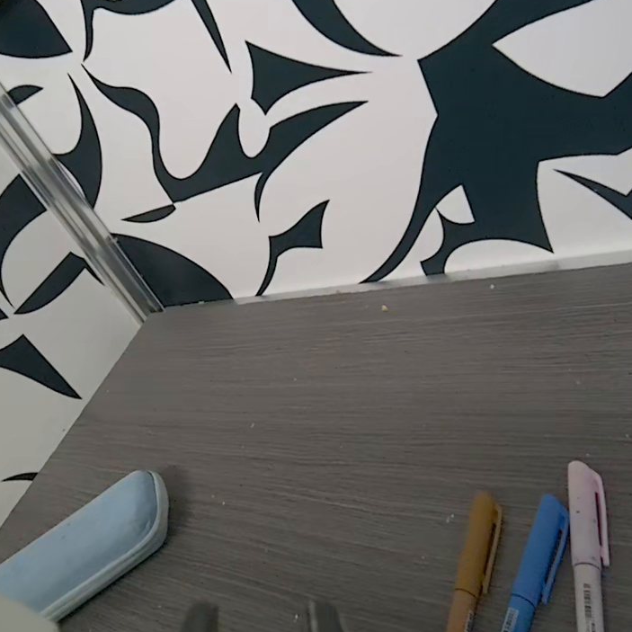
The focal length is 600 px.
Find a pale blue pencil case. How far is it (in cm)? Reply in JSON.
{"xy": [90, 549], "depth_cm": 45.9}
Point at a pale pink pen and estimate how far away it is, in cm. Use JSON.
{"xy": [587, 501], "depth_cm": 31.4}
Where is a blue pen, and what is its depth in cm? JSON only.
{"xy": [545, 546], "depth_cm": 30.9}
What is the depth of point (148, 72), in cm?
57.5
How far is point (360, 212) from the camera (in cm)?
57.4
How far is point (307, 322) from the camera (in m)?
0.57
